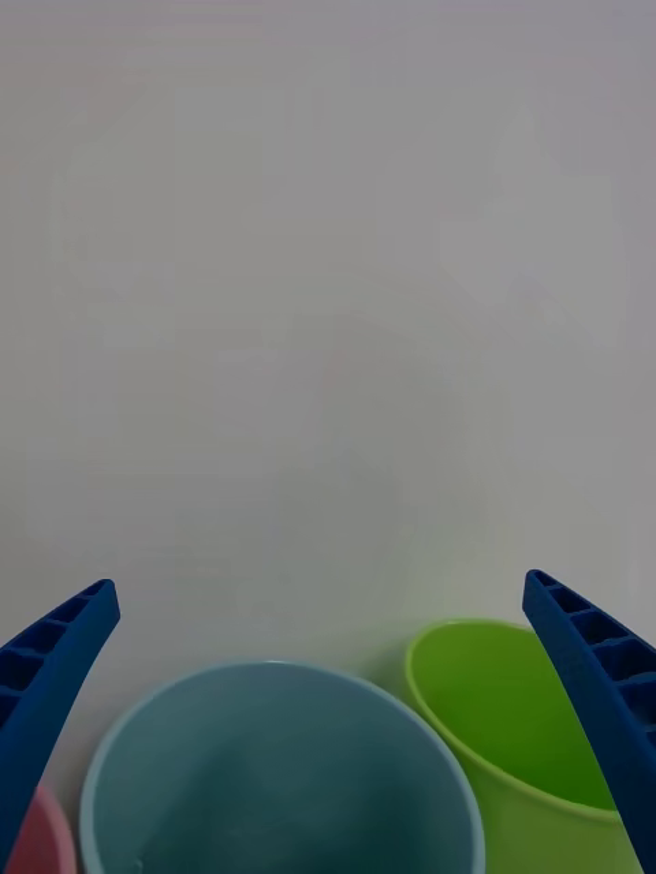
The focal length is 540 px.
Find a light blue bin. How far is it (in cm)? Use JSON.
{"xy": [272, 765], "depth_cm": 29.8}
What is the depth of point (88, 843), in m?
0.191
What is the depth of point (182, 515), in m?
0.271
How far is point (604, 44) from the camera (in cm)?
33.6
